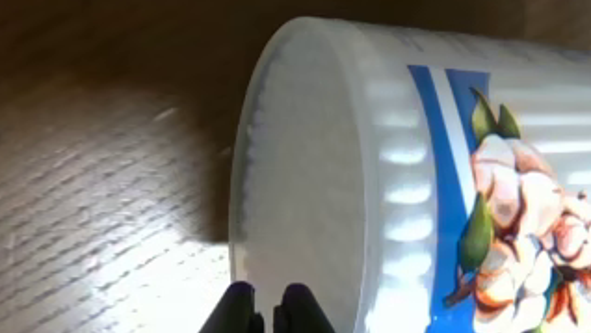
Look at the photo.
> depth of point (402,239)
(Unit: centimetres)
I'd estimate 8.8 cm.
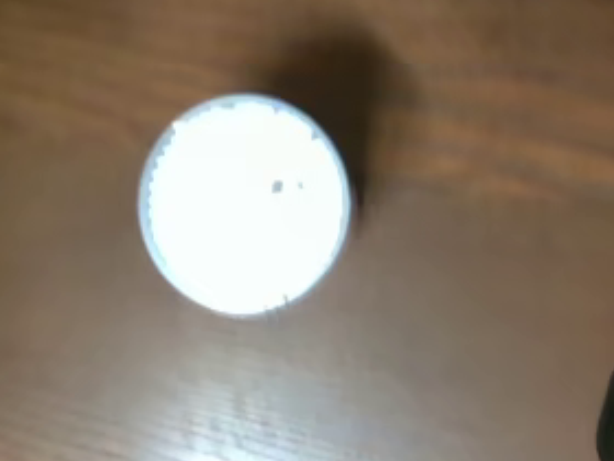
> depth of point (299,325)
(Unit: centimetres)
I'd estimate 34.0 cm.
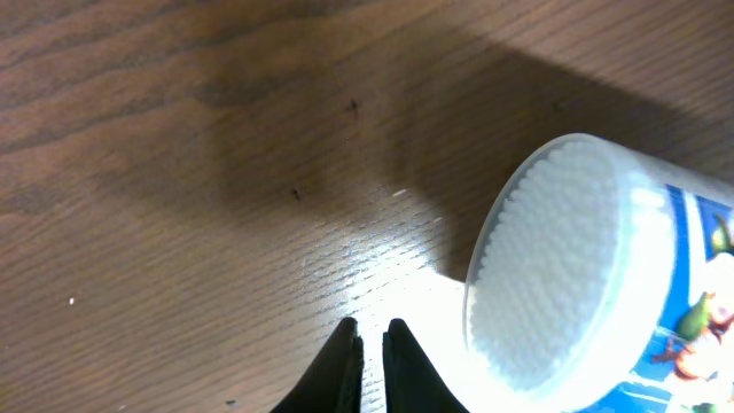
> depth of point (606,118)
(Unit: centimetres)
I'd estimate 13.6 cm.
